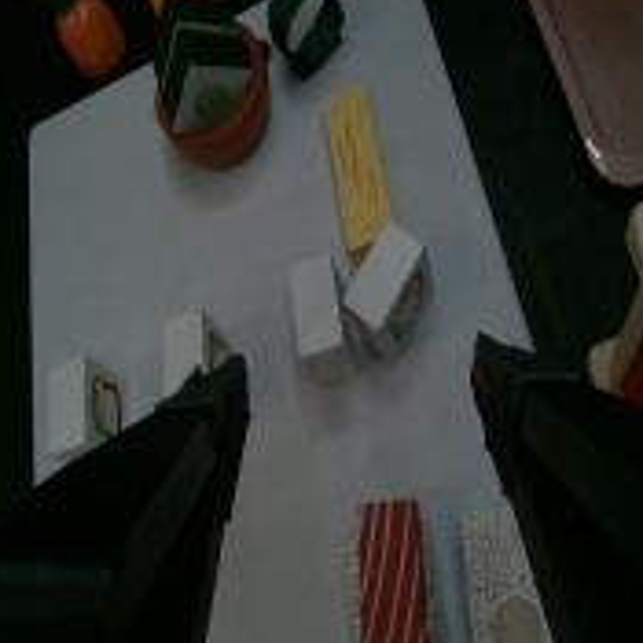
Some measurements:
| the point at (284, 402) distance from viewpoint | 271 mm |
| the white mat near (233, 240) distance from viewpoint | 305 mm |
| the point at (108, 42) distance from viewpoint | 358 mm |
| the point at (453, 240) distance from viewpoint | 271 mm |
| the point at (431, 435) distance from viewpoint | 248 mm |
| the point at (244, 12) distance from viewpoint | 352 mm |
